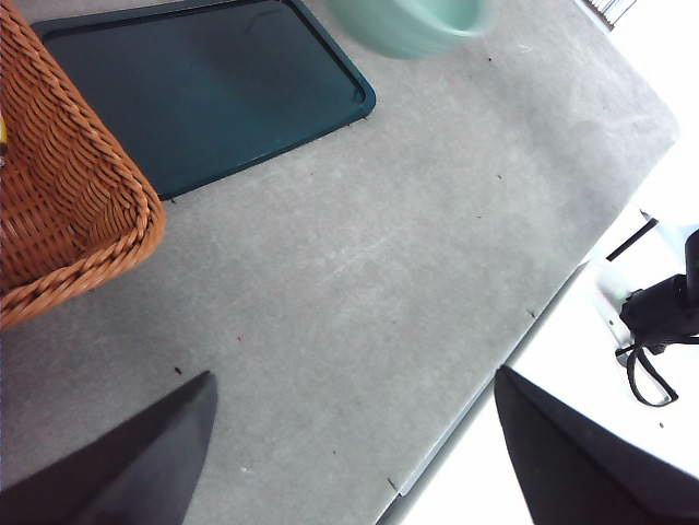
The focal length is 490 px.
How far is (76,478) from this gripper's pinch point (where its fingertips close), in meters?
0.064

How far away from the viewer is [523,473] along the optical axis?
0.346 feet

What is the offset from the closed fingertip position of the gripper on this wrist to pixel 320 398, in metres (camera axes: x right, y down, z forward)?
(-0.026, 0.063, 0.216)

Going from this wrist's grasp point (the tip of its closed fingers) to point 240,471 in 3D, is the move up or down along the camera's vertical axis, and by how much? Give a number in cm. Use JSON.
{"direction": "down", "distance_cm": 9.5}

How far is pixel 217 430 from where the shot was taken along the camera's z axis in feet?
0.990

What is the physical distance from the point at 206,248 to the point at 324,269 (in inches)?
3.55

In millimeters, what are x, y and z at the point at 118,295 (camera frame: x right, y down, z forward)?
(-149, 20, 310)

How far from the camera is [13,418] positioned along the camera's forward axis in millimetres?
259

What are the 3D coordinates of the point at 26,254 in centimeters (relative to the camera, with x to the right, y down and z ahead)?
(-19.2, -0.5, 28.9)

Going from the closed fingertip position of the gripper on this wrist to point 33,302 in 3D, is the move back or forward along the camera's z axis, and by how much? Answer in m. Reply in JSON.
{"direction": "forward", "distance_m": 0.112}

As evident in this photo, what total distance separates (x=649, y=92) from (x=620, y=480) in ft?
3.124

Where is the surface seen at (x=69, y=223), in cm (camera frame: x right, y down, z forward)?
(-17.7, -2.4, 30.6)

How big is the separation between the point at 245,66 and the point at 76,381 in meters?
0.296

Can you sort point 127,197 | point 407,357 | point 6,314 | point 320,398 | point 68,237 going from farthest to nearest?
point 407,357 → point 320,398 → point 68,237 → point 127,197 → point 6,314

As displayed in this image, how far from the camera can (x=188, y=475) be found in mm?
106

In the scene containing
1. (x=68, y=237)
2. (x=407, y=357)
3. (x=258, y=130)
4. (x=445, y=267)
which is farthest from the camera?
(x=445, y=267)

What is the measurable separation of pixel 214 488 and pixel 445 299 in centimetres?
23.5

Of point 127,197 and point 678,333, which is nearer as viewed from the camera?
point 127,197

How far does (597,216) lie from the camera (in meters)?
0.600

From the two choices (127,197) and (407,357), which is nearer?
(127,197)

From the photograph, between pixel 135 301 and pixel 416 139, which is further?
pixel 416 139

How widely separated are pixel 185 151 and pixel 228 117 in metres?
0.055

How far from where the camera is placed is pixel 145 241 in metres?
0.270

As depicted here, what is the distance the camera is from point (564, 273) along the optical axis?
520 millimetres

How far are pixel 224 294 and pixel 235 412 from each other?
3.14 inches

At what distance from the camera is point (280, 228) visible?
386 millimetres

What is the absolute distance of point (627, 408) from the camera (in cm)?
47.1
